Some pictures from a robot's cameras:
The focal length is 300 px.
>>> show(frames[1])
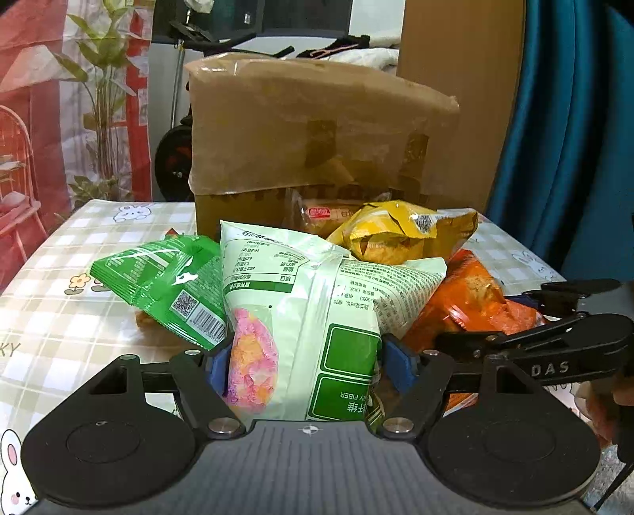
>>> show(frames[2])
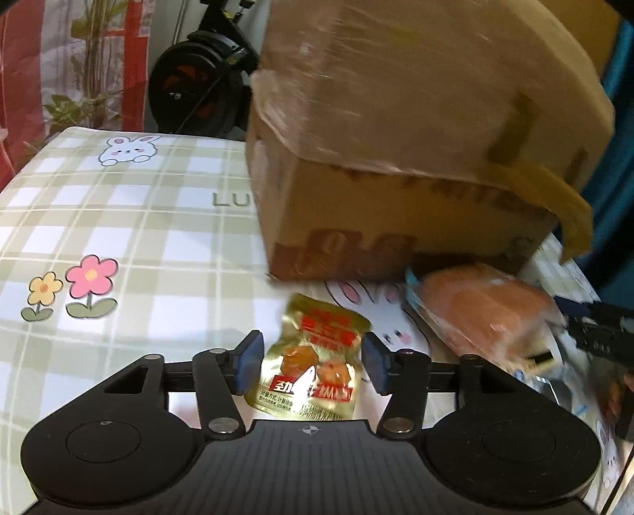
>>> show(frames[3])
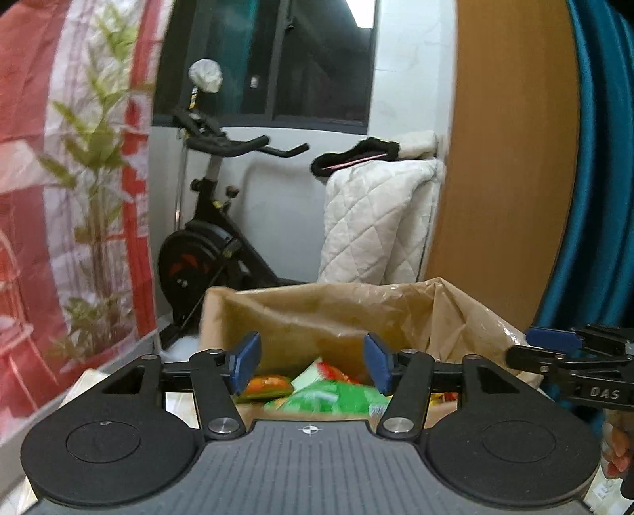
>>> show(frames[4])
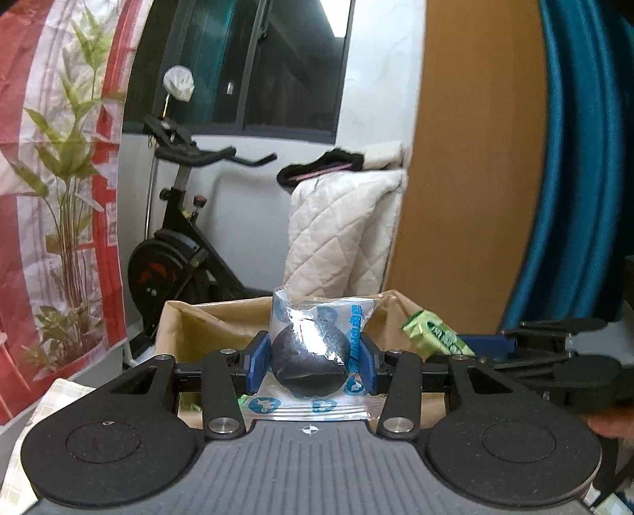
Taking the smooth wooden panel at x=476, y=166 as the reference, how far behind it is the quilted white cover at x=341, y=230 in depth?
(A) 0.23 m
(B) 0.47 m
A
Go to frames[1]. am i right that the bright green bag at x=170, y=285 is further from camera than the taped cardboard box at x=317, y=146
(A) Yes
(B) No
B
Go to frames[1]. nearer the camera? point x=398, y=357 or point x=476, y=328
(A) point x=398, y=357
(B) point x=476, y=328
A
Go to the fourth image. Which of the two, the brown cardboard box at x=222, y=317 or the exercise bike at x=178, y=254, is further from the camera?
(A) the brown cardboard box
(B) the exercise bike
B
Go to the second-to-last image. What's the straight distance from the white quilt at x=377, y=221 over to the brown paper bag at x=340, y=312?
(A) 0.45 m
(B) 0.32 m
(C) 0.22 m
A
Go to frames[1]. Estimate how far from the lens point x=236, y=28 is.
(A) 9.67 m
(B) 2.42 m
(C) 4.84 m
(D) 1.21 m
D
